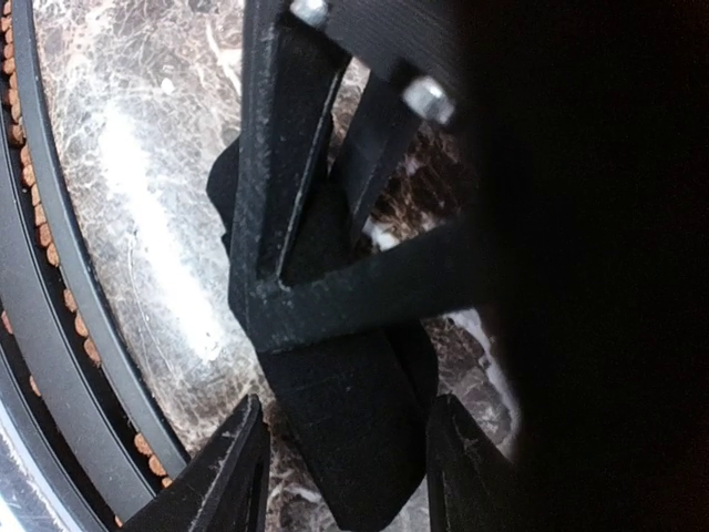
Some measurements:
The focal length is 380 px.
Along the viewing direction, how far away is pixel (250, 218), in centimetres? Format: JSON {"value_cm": 6.7}
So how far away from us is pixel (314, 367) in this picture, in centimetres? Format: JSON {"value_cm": 7.7}
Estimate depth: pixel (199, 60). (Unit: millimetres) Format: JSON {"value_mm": 98}
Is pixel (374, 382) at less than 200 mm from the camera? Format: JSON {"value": true}
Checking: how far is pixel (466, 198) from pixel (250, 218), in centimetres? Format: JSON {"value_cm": 7.1}
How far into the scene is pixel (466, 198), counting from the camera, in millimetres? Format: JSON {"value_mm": 111}
